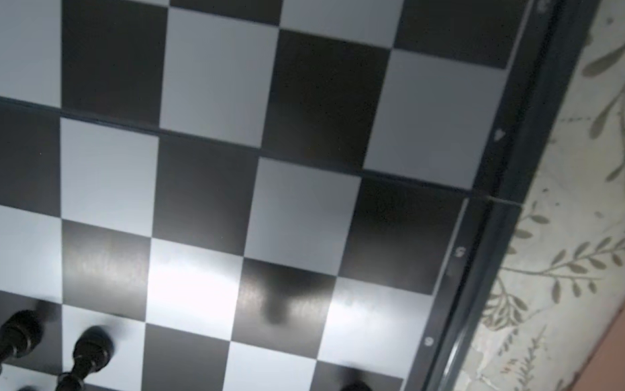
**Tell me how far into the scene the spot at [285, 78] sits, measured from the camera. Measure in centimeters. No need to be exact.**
12 centimeters

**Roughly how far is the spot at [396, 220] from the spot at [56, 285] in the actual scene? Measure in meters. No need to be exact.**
0.10 meters

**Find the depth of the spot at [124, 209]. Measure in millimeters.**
124 millimeters

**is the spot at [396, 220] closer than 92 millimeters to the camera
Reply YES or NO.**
NO

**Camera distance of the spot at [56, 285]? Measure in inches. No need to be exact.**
5 inches

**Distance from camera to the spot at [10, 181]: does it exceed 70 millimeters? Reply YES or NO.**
YES

